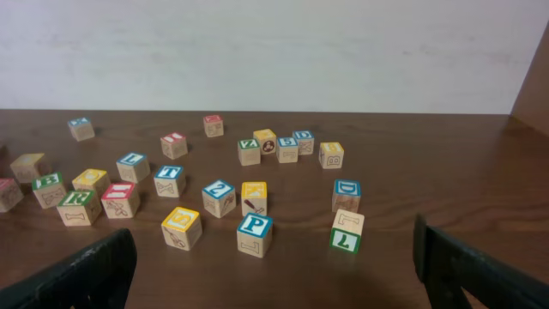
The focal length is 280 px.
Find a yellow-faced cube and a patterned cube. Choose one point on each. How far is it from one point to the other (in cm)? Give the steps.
Yellow-faced cube: at (330, 153), depth ≈ 42.5 cm
Patterned cube: at (218, 193), depth ≈ 33.3 cm
Offset in the image plane ≈ 16.1 cm
Depth offset = 42.5 - 33.3 = 9.2 cm
Total distance = sqrt(offset in the image plane^2 + depth offset^2) = sqrt(16.1^2 + 9.2^2) = 18.5 cm
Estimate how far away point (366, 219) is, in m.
0.35
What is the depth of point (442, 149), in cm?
50.1
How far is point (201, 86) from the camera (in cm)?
59.5
